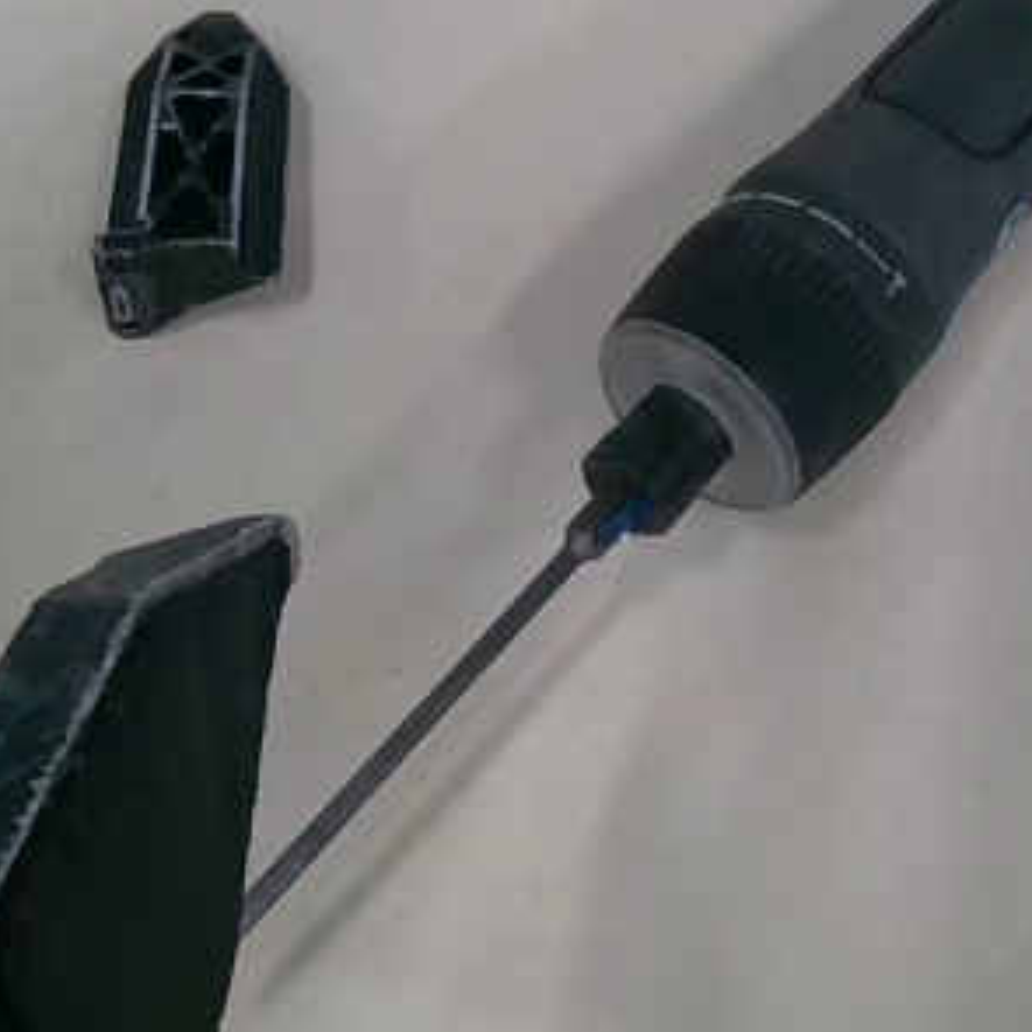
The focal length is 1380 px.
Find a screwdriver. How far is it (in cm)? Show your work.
Pixel: (799, 309)
Edge pixels: (644, 280), (832, 468)
Size in the image = √((832 − 644)² + (468 − 280)²) = 266 px
True size ≈ 3.6 cm
Distance from the camera = focal length × true size ÷ size in the image = 1380 × 3.6 ÷ 266 = 18.7 cm
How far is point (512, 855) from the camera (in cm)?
16.2
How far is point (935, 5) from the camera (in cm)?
21.4
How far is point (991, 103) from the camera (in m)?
0.195
